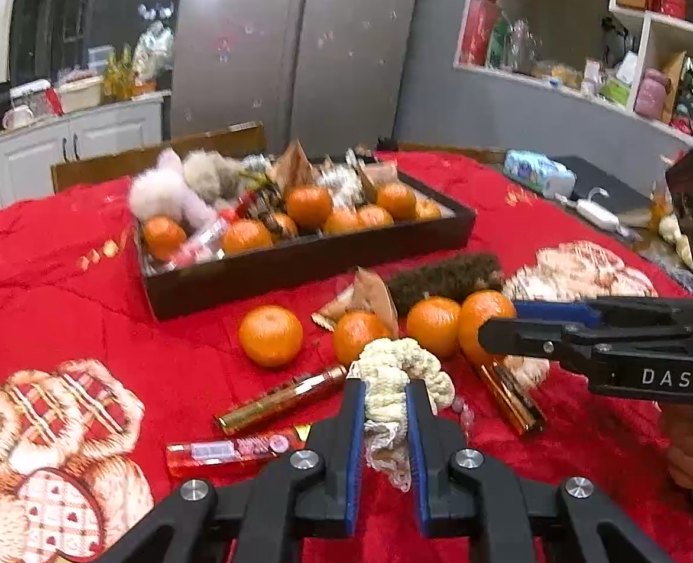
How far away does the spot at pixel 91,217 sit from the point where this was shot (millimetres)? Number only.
346
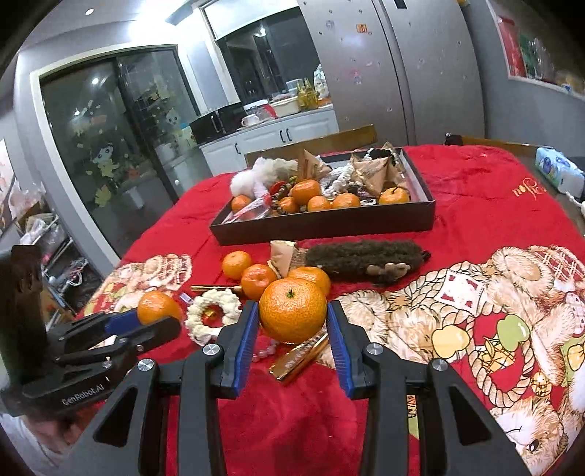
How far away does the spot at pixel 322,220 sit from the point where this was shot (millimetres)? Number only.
268
